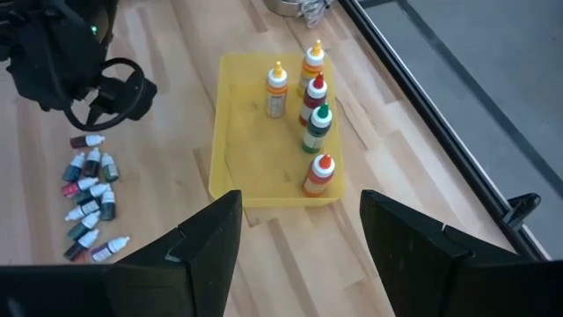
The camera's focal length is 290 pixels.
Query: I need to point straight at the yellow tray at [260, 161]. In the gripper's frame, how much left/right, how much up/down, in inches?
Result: Left: 1.7 in; down: 4.6 in
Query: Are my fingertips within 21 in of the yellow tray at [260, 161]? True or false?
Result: True
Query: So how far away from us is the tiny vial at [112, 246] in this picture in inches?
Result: Approx. 15.3 in
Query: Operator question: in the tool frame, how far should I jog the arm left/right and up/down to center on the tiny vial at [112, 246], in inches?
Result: Left: 9.5 in; down: 7.8 in
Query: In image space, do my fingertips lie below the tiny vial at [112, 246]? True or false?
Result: False
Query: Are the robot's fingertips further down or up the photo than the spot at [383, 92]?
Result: Down
